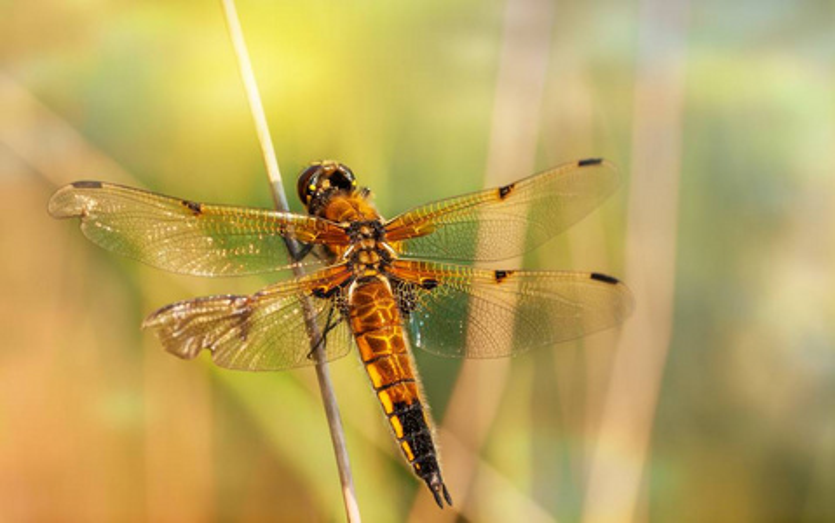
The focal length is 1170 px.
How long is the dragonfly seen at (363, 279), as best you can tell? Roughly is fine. 3 inches
